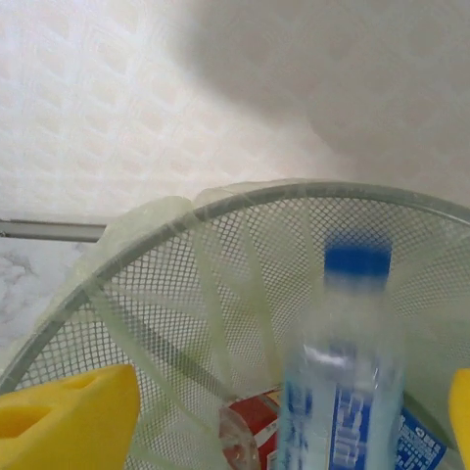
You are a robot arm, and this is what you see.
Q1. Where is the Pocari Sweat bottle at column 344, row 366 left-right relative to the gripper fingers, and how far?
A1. 2.4 cm to the right, roughly.

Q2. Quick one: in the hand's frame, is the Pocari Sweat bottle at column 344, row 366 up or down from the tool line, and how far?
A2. Go 6.4 cm down.

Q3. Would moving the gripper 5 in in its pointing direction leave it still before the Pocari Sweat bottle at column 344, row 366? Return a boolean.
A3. false

